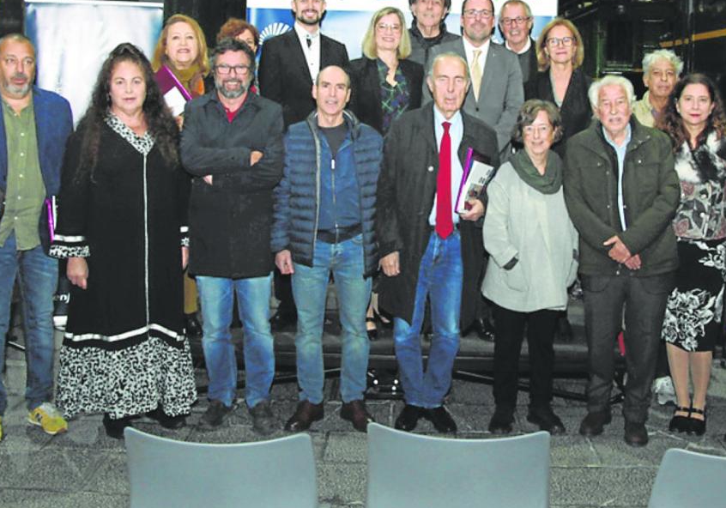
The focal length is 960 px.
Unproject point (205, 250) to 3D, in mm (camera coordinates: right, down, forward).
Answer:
(-744, -15, 4569)

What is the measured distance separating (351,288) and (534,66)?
1.90 metres

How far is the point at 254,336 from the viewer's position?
4.73 metres

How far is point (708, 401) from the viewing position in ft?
18.1

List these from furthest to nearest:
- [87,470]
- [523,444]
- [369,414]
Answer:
[369,414], [87,470], [523,444]

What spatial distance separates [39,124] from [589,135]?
2.62 m

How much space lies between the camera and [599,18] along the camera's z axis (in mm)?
14016

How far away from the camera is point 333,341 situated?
18.2ft

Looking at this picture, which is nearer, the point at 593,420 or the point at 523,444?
the point at 523,444

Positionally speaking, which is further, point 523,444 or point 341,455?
point 341,455

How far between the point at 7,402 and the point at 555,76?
11.2ft

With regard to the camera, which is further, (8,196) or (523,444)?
(8,196)

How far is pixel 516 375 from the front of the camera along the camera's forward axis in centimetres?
481

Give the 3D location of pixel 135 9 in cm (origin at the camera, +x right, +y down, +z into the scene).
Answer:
(-158, -169, 669)

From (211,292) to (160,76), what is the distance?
137cm

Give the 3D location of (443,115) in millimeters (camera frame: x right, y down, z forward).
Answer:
(388, -670, 4639)

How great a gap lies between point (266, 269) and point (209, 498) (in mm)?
2384

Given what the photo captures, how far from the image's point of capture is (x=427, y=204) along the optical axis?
460cm

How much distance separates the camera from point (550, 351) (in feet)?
15.8

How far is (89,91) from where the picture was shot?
6.81 metres

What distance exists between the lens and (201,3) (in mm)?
11502

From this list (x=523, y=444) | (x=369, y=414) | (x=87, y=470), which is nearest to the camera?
(x=523, y=444)

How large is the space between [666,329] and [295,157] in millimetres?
2069
